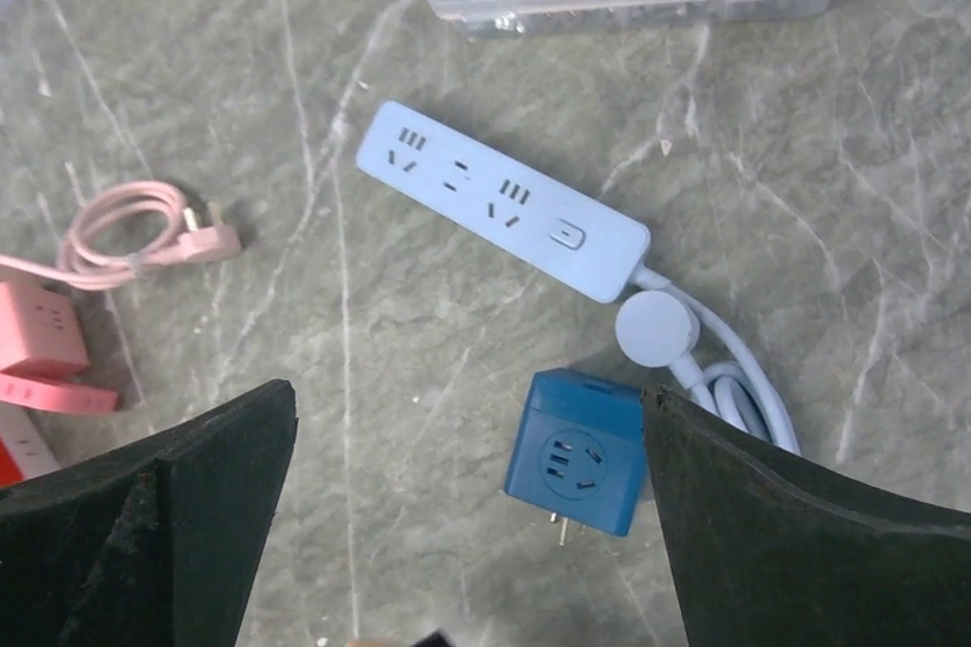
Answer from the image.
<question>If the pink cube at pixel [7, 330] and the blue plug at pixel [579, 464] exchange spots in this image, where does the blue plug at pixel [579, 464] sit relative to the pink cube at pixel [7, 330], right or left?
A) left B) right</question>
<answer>A</answer>
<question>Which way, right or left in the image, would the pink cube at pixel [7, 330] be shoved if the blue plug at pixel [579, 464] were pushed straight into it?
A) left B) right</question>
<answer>A</answer>
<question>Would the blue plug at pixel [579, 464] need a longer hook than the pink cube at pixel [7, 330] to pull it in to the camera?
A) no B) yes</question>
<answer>A</answer>
